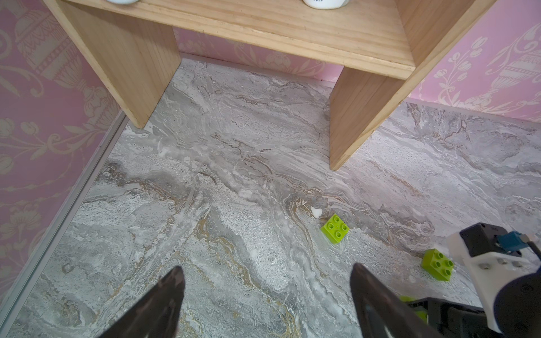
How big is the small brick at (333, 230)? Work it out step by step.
Real size ≈ 3.6 cm
Edges: (327, 237), (343, 221)
Size in pixels = √((343 − 327)² + (237 − 221)²) = 23 px
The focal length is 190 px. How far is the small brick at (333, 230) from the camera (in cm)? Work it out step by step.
Distance = focal length × real size ÷ size in pixels = 190 × 3.6 ÷ 23 = 29.7 cm
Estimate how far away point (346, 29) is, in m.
0.206
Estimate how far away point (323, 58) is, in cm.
19.8
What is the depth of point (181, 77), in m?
0.442
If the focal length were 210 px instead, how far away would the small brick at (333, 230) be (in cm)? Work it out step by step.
Distance = focal length × real size ÷ size in pixels = 210 × 3.6 ÷ 23 = 32.9 cm
